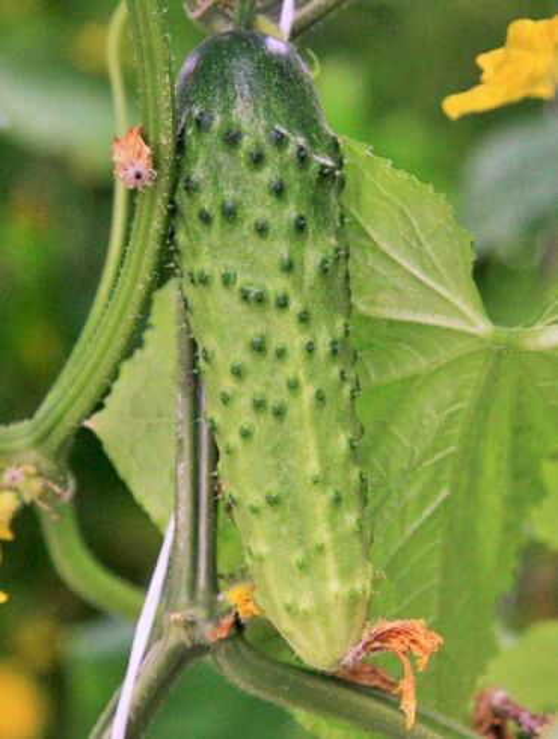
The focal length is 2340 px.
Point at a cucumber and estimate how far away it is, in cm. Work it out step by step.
Pixel: (275, 331)
Edges: (234, 32), (324, 670)
Size in pixels = √((324 − 234)² + (670 − 32)²) = 644 px
Real size ≈ 11.3 cm
Distance from the camera = focal length × real size / size in pixels = 2340 × 11.3 / 644 = 41.1 cm
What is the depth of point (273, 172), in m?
0.412
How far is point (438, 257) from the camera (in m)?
0.447
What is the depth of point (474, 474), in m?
0.473
